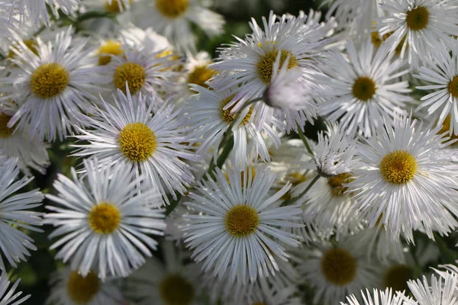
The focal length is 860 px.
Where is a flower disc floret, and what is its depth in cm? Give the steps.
Position in the image: (49, 80)
Edges: (30, 90), (67, 71)
Span in pixels = sqrt((67 - 30)^2 + (90 - 71)^2) = 42 px
Real span ≈ 1.4 cm
Distance from the camera = focal length * real span / span in pixels = 860 * 1.4 / 42 = 28.7 cm
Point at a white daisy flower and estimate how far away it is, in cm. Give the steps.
Position in the image: (141, 140)
Edges: (92, 113), (191, 174)
Span in pixels = sqrt((191 - 92)^2 + (174 - 113)^2) = 116 px
Real span ≈ 3.6 cm
Distance from the camera = focal length * real span / span in pixels = 860 * 3.6 / 116 = 26.7 cm
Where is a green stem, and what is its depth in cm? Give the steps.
Position in the image: (304, 139)
Edges: (297, 124), (311, 154)
Span in pixels = sqrt((311 - 297)^2 + (154 - 124)^2) = 33 px
Real span ≈ 1.0 cm
Distance from the camera = focal length * real span / span in pixels = 860 * 1.0 / 33 = 26.1 cm
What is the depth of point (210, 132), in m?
0.27
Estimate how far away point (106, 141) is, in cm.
26.3
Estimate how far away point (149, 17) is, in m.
0.37
